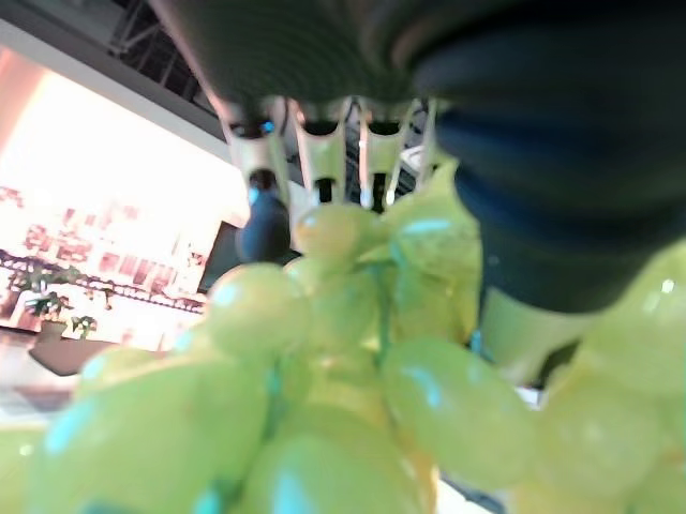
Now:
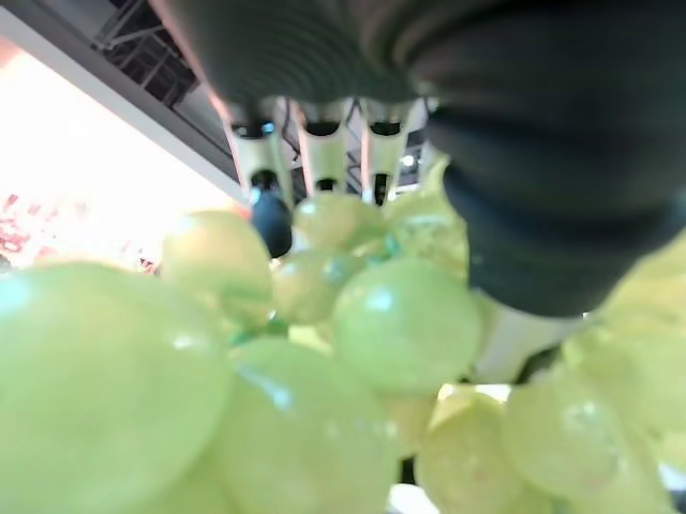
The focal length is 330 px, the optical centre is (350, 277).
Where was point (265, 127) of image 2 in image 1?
on the gripper
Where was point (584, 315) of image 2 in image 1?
on the gripper
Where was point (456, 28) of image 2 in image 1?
on the gripper
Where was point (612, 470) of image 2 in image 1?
out of view
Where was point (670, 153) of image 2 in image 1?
on the gripper
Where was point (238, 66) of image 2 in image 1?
on the gripper
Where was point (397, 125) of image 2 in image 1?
on the gripper
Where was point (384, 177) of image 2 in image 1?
on the gripper
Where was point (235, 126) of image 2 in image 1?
on the gripper
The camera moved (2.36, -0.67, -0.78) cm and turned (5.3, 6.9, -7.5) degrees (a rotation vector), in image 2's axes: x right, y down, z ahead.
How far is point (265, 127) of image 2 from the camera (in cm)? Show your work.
Match in image 1: it moves with the camera, so can't triangulate
Estimated depth ≈ 10.5 cm
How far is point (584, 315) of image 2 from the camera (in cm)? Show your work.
Match in image 1: it moves with the camera, so can't triangulate
Estimated depth ≈ 6.1 cm
